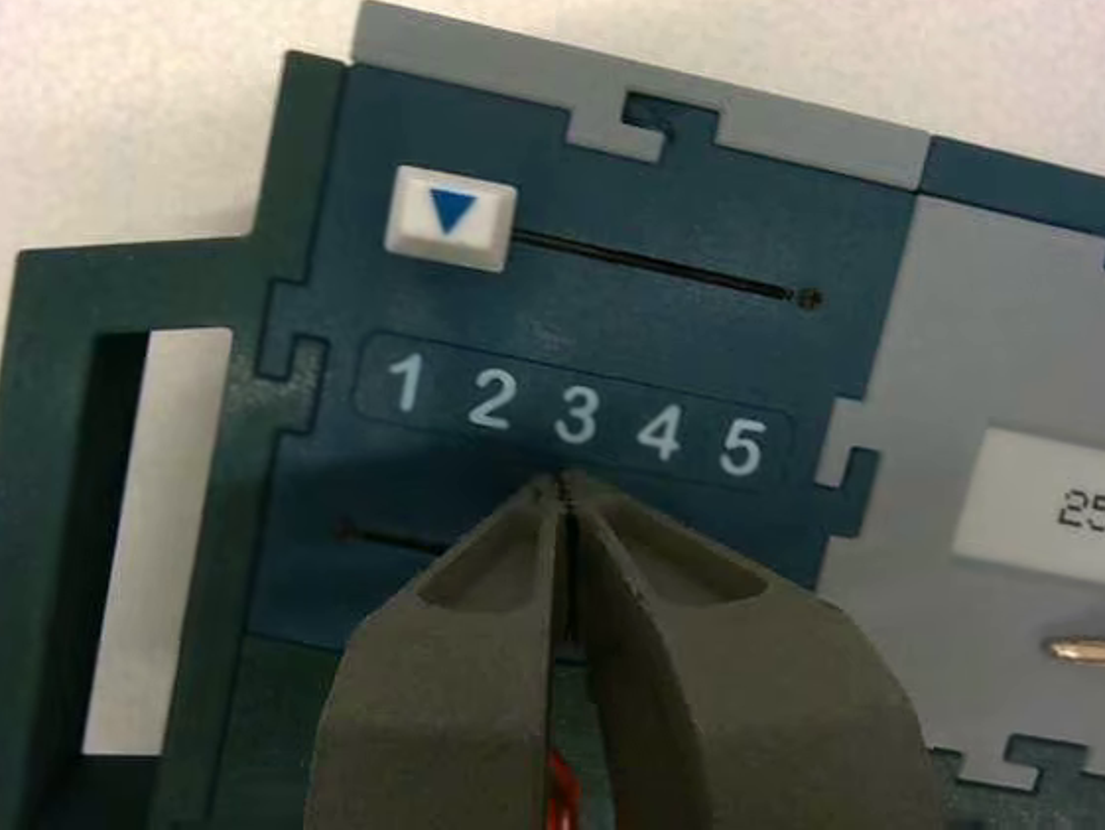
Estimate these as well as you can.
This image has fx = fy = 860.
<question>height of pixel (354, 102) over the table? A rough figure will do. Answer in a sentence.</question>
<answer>Measured up from the table, pixel (354, 102) is at 9 centimetres.</answer>
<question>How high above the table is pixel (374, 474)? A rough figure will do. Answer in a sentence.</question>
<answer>Relative to the table, the height of pixel (374, 474) is 9 centimetres.</answer>
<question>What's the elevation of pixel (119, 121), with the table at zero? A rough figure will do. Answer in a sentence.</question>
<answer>Measured up from the table, pixel (119, 121) is at 0 centimetres.</answer>
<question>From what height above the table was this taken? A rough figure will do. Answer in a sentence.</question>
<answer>The lens's height over the table is 23 centimetres.</answer>
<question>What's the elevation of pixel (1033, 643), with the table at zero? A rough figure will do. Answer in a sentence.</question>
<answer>Pixel (1033, 643) is 9 centimetres above the table.</answer>
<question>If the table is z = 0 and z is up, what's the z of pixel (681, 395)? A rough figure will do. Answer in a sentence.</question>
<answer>Pixel (681, 395) is 9 centimetres above the table.</answer>
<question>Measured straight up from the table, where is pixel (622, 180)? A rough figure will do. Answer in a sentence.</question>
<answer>Pixel (622, 180) is 9 centimetres above the table.</answer>
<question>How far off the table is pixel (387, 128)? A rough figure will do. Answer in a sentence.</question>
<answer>Measured up from the table, pixel (387, 128) is at 9 centimetres.</answer>
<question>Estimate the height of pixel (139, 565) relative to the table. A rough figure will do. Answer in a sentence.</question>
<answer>Pixel (139, 565) is 0 centimetres above the table.</answer>
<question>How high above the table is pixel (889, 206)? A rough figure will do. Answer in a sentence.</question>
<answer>Pixel (889, 206) is 9 centimetres above the table.</answer>
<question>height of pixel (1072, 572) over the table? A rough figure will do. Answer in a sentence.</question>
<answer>Measured up from the table, pixel (1072, 572) is at 9 centimetres.</answer>
